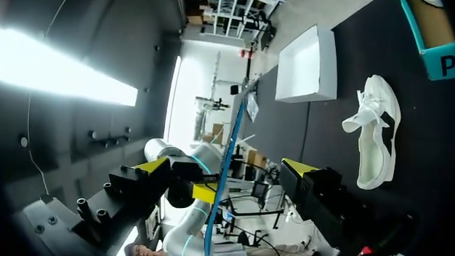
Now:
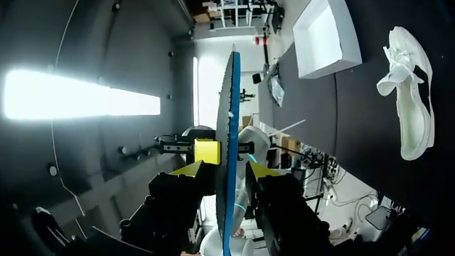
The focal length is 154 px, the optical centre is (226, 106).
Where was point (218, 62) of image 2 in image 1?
[200, 66]
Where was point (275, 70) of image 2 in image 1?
[254, 87]
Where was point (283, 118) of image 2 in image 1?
[253, 133]
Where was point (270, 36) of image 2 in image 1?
[256, 52]
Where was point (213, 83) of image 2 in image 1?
[191, 86]
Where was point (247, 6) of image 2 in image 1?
[241, 18]
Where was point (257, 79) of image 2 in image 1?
[235, 91]
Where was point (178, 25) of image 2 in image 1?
[171, 21]
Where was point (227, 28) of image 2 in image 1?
[216, 35]
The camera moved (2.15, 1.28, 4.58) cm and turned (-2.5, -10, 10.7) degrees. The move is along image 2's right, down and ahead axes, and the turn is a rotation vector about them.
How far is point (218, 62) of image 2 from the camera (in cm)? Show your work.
Same point in image 1: (200, 66)
Lens distortion: small
Corrected for the turn = (200, 66) rotated by (2.5, 10, -10.7) degrees = (219, 63)
Parallax in x = 219 - 218 = 1 px, too small to triangulate
Depth by eye ≈ 476.1 cm
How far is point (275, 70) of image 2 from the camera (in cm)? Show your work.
Same point in image 1: (254, 87)
Lens distortion: small
Corrected for the turn = (254, 87) rotated by (2.5, 10, -10.7) degrees = (278, 71)
Parallax in x = 278 - 275 = 3 px, too small to triangulate
Depth by eye ≈ 148.2 cm
